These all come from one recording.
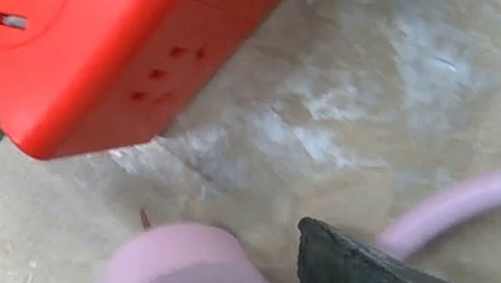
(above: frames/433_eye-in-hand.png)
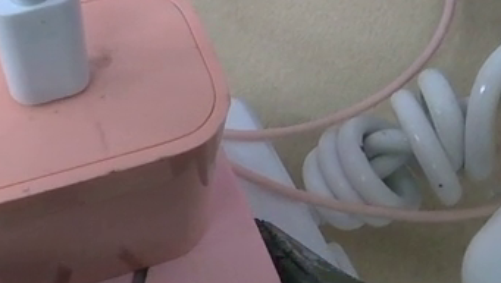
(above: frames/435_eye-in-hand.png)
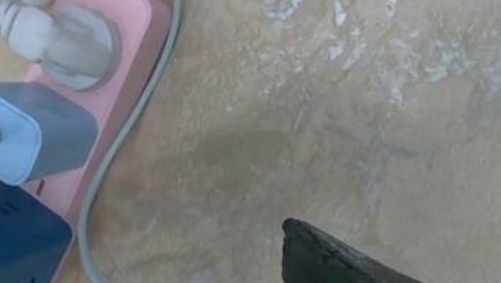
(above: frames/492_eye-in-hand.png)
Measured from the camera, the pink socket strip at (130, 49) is 0.248 m away.
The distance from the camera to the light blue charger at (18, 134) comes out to 0.217 m.
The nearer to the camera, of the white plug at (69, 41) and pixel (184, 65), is the white plug at (69, 41).
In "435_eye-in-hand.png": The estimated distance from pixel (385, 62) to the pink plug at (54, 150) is 0.166 m.
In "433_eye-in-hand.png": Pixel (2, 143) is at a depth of 0.190 m.
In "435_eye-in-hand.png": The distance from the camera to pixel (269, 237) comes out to 0.132 m.
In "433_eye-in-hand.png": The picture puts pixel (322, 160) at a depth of 0.163 m.
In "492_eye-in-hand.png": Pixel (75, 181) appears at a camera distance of 0.260 m.
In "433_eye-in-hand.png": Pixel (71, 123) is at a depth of 0.119 m.
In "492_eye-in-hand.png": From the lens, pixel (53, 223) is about 0.255 m away.
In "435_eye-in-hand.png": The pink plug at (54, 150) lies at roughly 0.081 m from the camera.
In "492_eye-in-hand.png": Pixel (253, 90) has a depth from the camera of 0.265 m.
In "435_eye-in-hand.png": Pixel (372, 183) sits 0.192 m from the camera.
